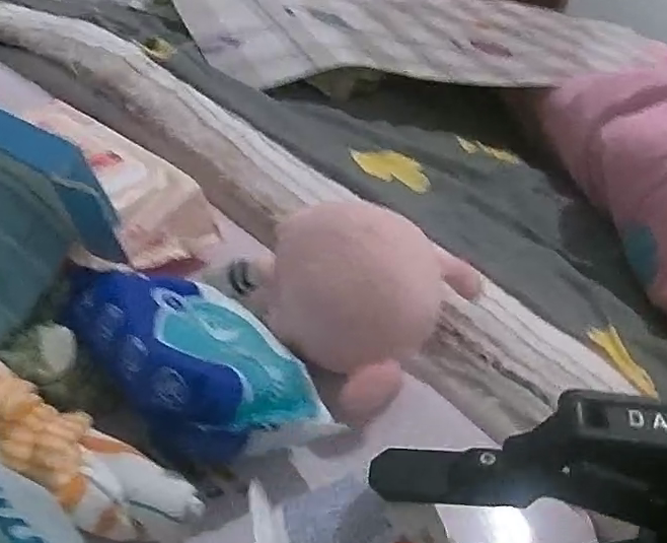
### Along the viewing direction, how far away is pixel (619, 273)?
The camera is 59.3 centimeters from pixel (619, 273).

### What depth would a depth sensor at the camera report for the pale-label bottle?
The camera can't see the pale-label bottle from here.

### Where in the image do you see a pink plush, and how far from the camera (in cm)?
(352, 293), 37.6 centimeters

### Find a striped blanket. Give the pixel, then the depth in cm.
(250, 161), 51.7 centimeters

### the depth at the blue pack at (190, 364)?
About 30.2 centimeters.

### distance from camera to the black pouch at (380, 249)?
This photo doesn't show any black pouch.

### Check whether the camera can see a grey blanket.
Yes.

